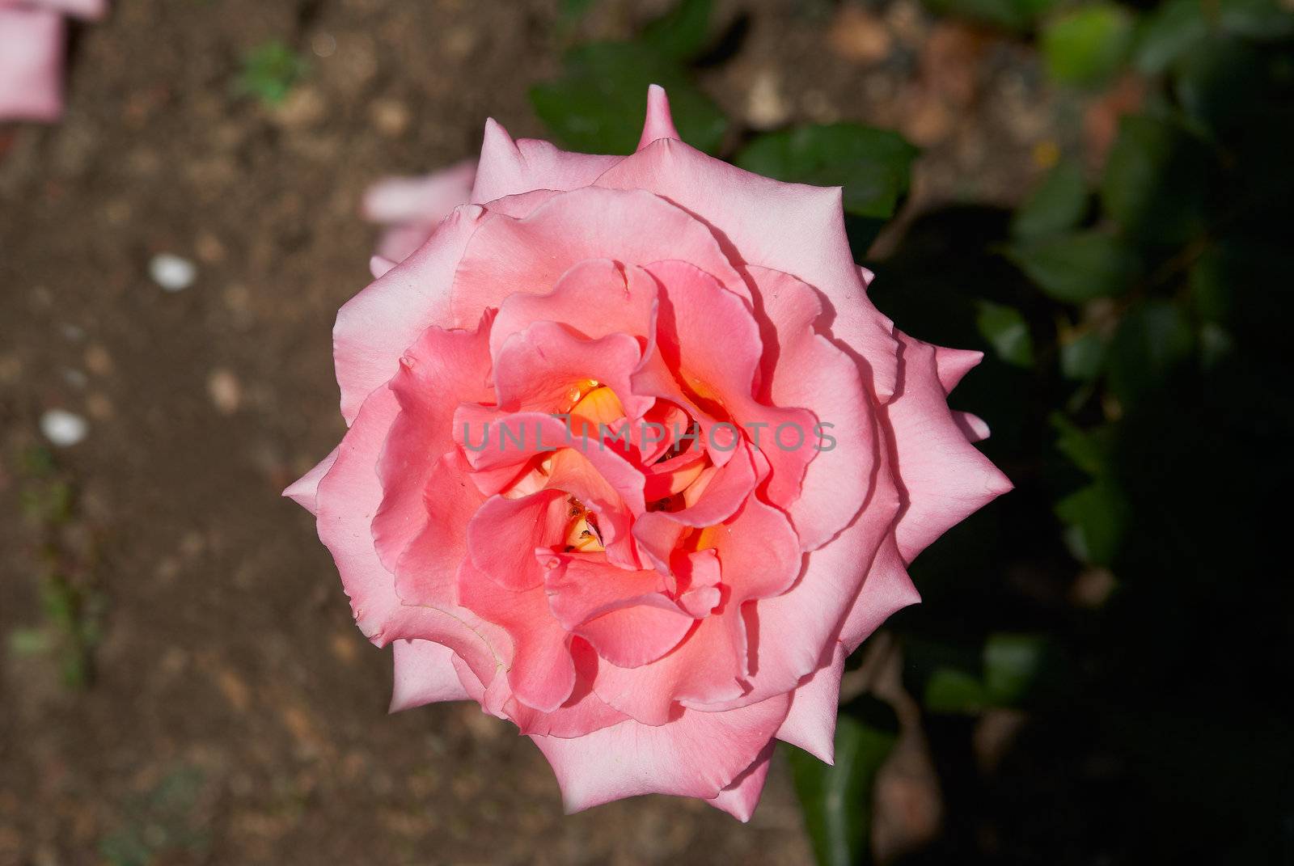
[request] From the camera, how far is the green leaf at <621, 100> (centimetres)? Write numbers in words.
[reply] twenty-seven centimetres
[request] From the camera, how far is the rose petal at <661, 755> (centimetres)? Write numbers in words.
[reply] twenty centimetres
[request] From the camera, how far is the pink rose at <623, 506> (centimetres)? Write numbers in words.
[reply] eighteen centimetres
[request] From the camera, how far is the outer pink petal at <771, 237> (centimetres)? Write numbers in words.
[reply] eighteen centimetres
[request] From the camera, how far is point <371, 424> (centimetres)? Write numbers in words.
[reply] nineteen centimetres
[request] From the camera, how far is point <568, 471> (centimetres)? Write numbers in words.
[reply] nineteen centimetres
